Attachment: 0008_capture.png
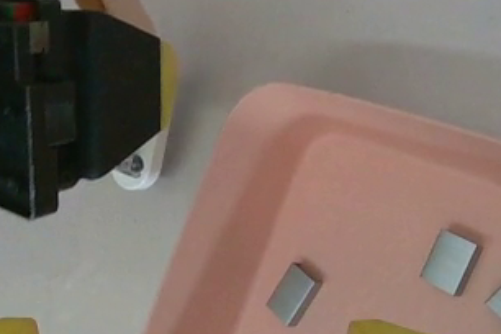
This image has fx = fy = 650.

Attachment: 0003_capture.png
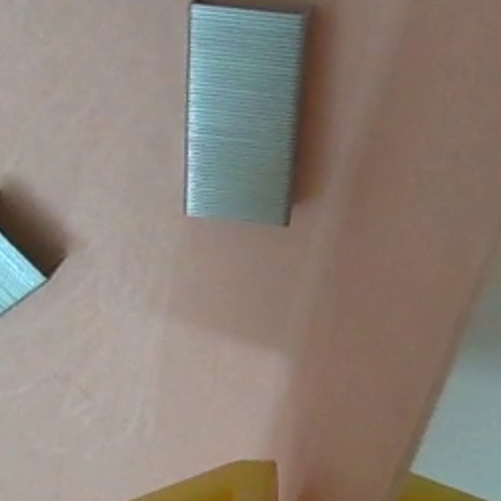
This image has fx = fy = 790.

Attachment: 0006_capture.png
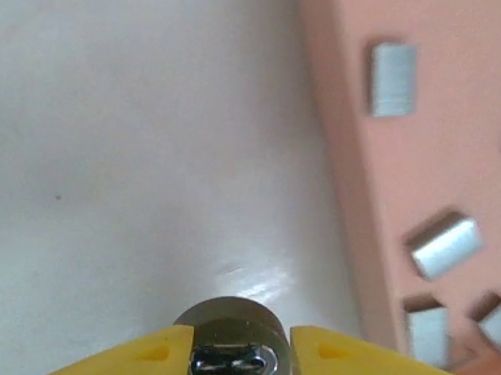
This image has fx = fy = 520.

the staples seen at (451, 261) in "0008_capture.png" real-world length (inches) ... 0.7
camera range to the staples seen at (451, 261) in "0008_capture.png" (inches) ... 8.0
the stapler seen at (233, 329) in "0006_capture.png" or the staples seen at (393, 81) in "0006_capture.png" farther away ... staples
